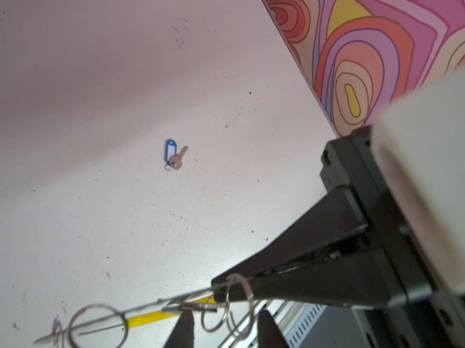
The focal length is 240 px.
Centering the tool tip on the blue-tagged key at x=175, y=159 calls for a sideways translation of 9.3 centimetres left.
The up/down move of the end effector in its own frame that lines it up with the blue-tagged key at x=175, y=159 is 7.7 centimetres down.
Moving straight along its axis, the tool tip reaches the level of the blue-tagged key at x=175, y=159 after 38.9 centimetres.
